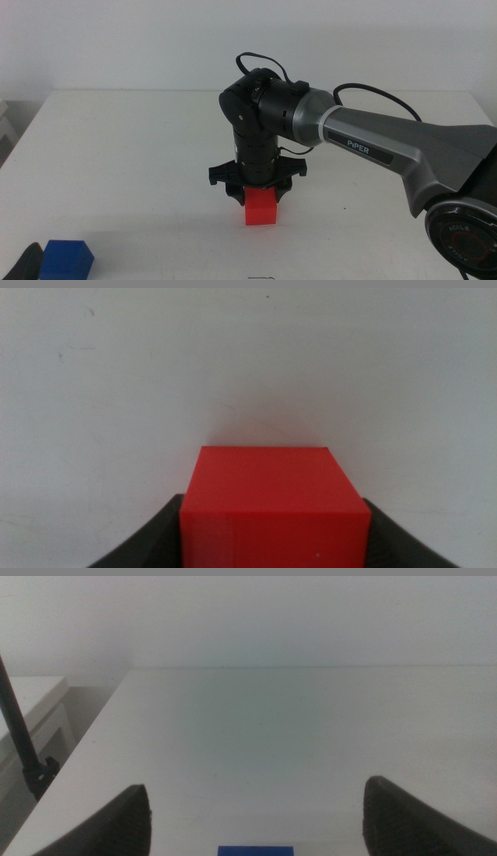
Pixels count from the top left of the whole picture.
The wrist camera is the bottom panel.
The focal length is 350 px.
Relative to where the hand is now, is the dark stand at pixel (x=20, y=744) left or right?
Going by the photo, left.

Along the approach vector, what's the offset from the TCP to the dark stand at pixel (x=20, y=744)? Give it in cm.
I'd say 30.6 cm.

